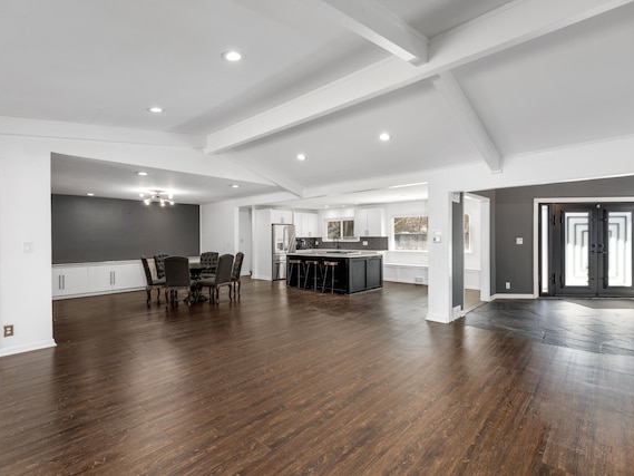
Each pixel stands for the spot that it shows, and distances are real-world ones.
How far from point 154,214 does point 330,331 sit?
6.93 metres

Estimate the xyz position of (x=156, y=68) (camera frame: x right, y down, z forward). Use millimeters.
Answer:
(-1400, -1477, 2954)

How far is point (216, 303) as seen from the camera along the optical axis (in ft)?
21.9

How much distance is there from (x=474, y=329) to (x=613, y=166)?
8.56 feet

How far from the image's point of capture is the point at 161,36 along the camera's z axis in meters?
2.48

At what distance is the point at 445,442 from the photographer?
7.24 feet

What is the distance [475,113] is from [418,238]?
5.93 m

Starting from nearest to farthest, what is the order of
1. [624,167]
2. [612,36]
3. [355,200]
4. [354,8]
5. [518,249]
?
[354,8] → [612,36] → [624,167] → [518,249] → [355,200]

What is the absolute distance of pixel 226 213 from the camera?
9.75 m

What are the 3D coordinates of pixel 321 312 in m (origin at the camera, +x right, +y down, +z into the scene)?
(0.08, 1.32, 5.96)

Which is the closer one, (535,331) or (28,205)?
(28,205)

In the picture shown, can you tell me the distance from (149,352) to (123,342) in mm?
646

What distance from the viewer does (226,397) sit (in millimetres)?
2819

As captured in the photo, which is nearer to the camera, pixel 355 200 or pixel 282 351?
pixel 282 351

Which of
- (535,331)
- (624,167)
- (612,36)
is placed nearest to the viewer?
(612,36)

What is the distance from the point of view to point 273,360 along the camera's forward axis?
3.65 meters

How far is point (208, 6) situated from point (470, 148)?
362cm

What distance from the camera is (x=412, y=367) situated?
3.46 m

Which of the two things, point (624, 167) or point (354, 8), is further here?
point (624, 167)

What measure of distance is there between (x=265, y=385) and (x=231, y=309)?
3.34 meters

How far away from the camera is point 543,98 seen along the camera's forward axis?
3.37 metres

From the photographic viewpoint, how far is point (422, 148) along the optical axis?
15.7 feet

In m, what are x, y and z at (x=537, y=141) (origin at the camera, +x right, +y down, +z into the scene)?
(2.68, -1.18, 4.10)
